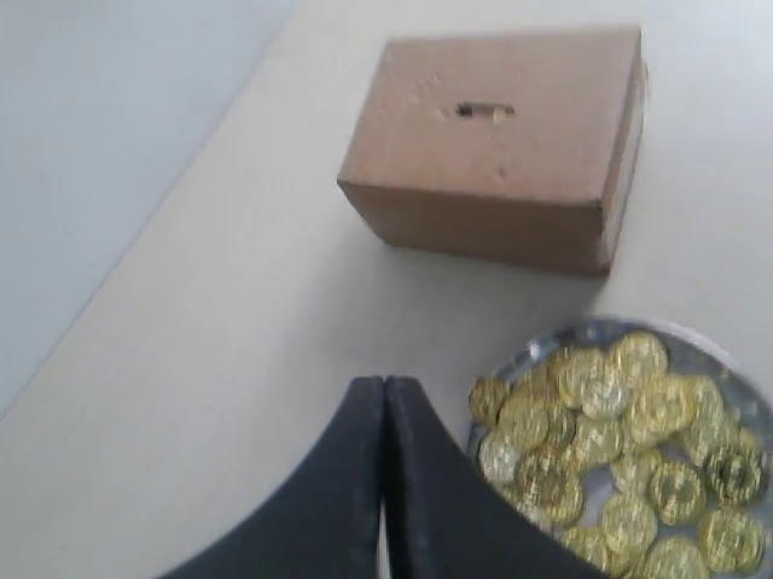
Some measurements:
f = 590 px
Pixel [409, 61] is 10.7 centimetres above the table.
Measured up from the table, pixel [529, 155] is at 10.6 centimetres.
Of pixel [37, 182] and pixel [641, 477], pixel [641, 477] is lower.
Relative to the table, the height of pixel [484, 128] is 10.6 centimetres.
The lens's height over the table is 43.7 centimetres.
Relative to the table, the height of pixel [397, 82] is 10.7 centimetres.
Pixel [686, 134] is 0.0 centimetres above the table.
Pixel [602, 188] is 10.6 centimetres above the table.
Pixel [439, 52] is 10.7 centimetres above the table.
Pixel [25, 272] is 8.1 centimetres above the table.
